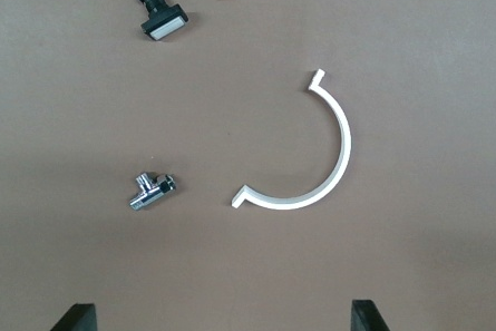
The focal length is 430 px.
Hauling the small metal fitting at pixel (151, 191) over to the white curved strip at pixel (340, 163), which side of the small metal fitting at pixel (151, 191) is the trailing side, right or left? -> Left
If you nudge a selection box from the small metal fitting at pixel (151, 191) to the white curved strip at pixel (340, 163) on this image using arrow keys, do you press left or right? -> Right
